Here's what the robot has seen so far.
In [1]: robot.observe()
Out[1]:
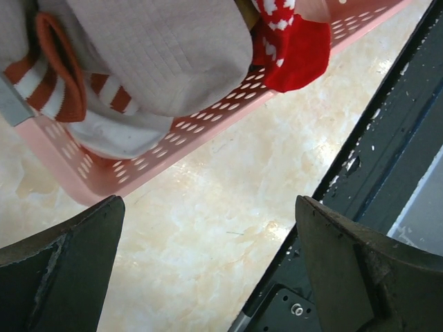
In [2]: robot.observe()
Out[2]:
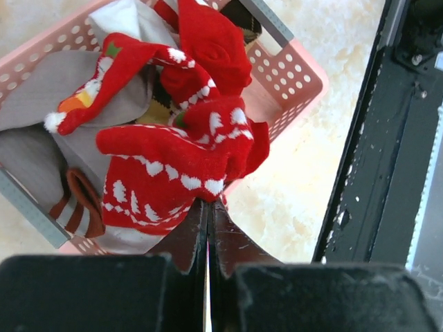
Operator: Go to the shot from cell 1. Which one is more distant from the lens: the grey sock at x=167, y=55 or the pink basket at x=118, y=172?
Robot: the pink basket
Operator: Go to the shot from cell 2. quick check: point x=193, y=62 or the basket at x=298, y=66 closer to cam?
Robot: point x=193, y=62
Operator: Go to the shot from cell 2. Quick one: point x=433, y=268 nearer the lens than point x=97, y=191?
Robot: no
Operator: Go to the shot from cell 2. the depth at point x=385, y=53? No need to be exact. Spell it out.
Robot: forty-five centimetres
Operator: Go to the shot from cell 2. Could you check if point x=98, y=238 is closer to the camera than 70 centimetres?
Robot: yes
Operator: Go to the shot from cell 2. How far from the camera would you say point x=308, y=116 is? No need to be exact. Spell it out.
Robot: forty centimetres
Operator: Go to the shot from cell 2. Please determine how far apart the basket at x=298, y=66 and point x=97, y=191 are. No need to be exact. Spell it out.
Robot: twenty-four centimetres
